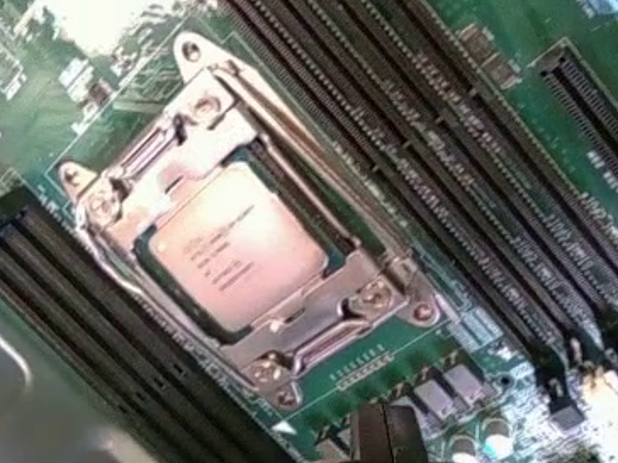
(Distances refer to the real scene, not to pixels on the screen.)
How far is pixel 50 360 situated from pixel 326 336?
0.11 metres

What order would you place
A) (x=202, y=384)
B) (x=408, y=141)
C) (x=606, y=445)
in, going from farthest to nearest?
(x=202, y=384) → (x=606, y=445) → (x=408, y=141)

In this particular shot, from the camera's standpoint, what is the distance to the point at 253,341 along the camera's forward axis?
7.98 inches

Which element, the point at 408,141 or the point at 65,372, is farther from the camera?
the point at 65,372

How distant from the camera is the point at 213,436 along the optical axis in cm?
22.8

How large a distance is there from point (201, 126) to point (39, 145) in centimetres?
5.6

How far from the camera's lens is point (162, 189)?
19.0cm

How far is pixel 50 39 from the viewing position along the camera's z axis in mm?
188

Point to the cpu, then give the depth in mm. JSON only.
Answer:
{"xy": [226, 250], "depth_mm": 191}

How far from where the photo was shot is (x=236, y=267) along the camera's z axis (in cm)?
19.2

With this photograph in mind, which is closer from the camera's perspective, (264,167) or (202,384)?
(264,167)

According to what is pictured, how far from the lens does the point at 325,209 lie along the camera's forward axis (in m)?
0.18

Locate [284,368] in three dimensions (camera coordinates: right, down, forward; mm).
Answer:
(-7, 42, 206)

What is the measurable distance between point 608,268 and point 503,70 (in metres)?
0.06

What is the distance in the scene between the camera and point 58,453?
224 millimetres

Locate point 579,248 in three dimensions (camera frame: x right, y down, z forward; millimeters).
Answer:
(70, 4, 170)

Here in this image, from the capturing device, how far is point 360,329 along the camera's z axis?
19.4 cm

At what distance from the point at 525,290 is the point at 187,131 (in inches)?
3.97
